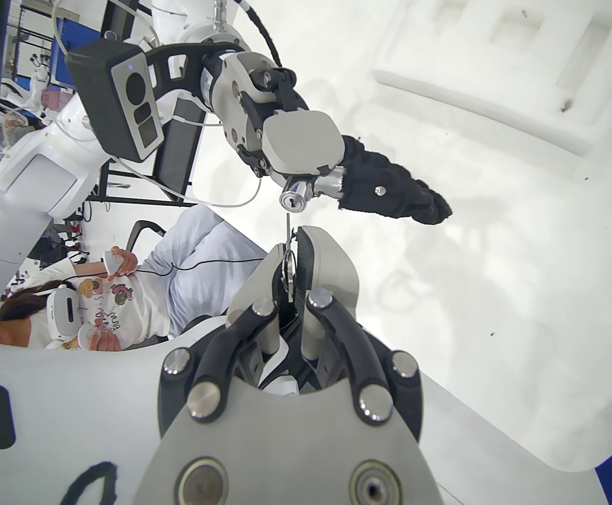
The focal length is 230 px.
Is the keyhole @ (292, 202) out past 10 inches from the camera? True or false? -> false
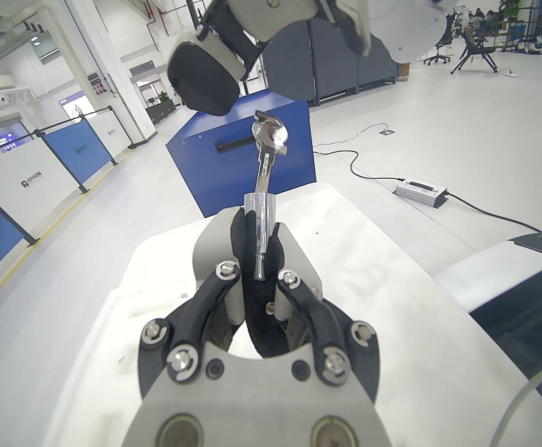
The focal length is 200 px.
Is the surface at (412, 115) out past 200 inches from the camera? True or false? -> false
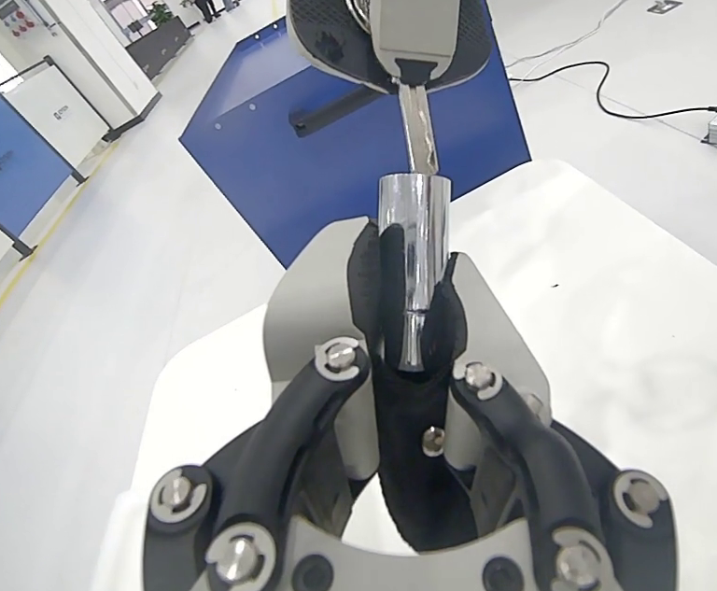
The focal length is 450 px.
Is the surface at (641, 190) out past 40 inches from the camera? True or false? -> true
